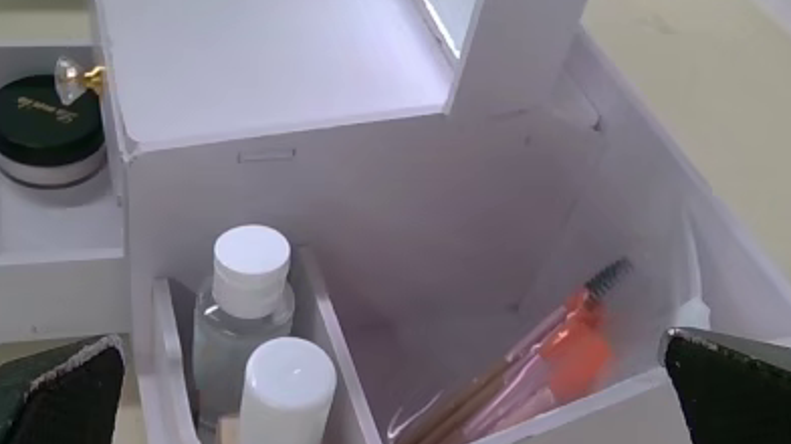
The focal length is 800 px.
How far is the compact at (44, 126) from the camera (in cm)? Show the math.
Real size ≈ 5.7 cm
Endpoints: (36, 75), (55, 186)
Size in pixels = √((55 − 36)² + (186 − 75)²) = 113 px
Distance = focal length × real size ÷ size in pixels = 800 × 5.7 ÷ 113 = 40.4 cm
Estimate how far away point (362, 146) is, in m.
0.297
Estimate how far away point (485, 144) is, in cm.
31.6
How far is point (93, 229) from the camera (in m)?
0.394
